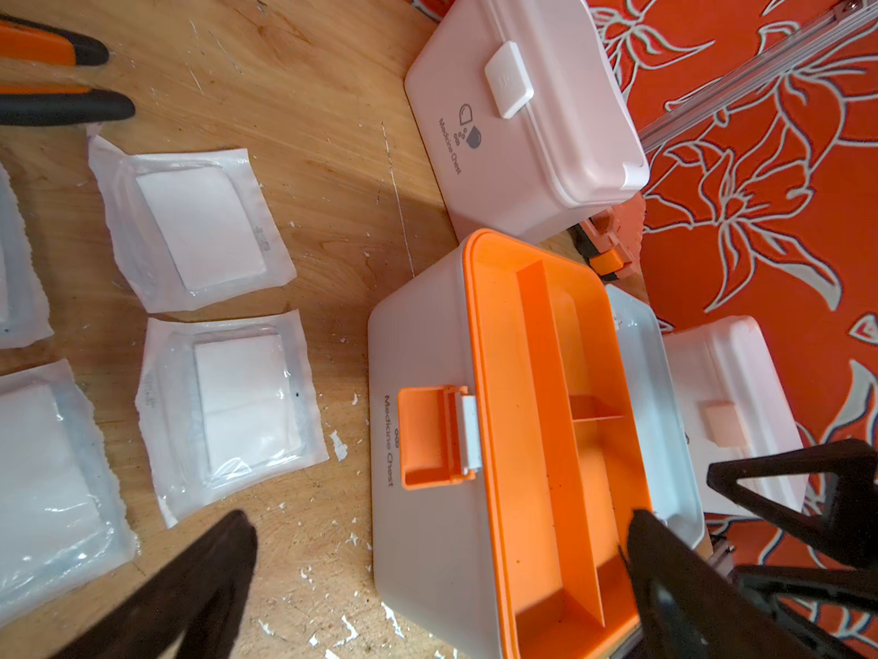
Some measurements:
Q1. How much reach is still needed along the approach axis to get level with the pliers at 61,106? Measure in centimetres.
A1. The pliers at 61,106: 16 centimetres.

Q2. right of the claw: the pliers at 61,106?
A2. no

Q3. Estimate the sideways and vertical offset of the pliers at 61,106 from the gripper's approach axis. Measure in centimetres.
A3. It's 21 centimetres left and 9 centimetres up in the gripper's frame.

